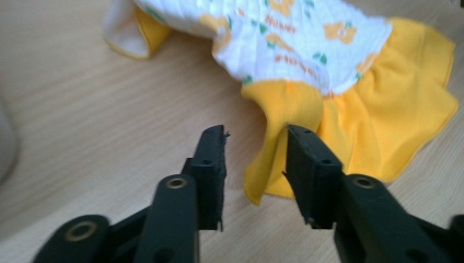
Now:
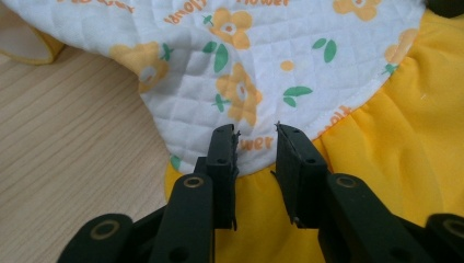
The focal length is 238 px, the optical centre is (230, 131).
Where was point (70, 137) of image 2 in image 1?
[160, 116]
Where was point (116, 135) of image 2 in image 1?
[193, 121]
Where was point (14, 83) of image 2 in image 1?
[122, 71]
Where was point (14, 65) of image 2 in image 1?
[123, 59]
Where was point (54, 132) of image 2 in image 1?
[148, 110]
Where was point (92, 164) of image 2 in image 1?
[175, 138]
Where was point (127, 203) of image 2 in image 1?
hidden
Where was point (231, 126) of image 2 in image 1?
on the gripper
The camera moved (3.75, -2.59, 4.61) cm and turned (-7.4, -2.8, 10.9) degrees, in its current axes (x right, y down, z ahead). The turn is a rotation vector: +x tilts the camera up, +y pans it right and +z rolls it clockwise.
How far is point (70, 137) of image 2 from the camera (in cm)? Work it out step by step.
Same point in image 1: (160, 116)
Lens distortion: small
With the camera's turn undone = (160, 116) rotated by (7.4, 2.8, -10.9) degrees = (167, 98)
Parallax in x = 167 − 70 = 97 px
Pixels from centre = 167 − 230 = -63 px
Depth = (focal length × move right − pixels from centre × move ahead) / parallax = (238 × 3.75 − (-63) × 4.61) / 97 = (892.5 − (-290.43)) / 97 = 1182.93 / 97 = 12.2 cm
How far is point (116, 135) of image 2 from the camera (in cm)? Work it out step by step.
Same point in image 1: (193, 121)
Lens distortion: small
With the camera's turn undone = (193, 121) rotated by (7.4, 2.8, -10.9) degrees = (200, 96)
Parallax in x = 200 − 116 = 84 px
Pixels from centre = 200 − 230 = -30 px
Depth = (focal length × move right − pixels from centre × move ahead) / parallax = (238 × 3.75 − (-30) × 4.61) / 84 = (892.5 − (-138.3)) / 84 = 1030.8 / 84 = 12.3 cm
